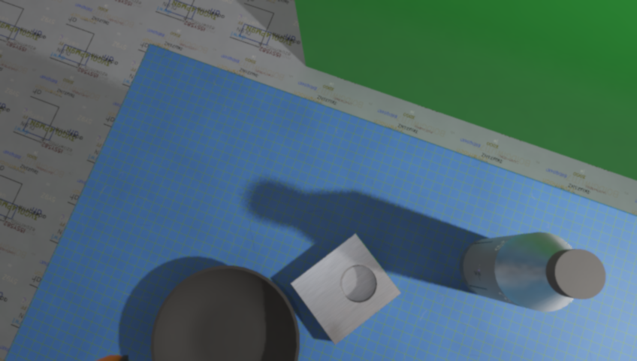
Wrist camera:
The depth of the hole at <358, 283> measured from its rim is 1.7 centimeters.
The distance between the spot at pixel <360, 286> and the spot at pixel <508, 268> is 16.1 centimeters.
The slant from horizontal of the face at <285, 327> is 42°.
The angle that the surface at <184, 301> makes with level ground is 44°.
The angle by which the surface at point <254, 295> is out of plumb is 62°.
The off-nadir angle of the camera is 10°.
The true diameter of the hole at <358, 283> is 3.5 centimeters.
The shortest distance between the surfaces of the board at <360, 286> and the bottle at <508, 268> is 6.2 centimeters.
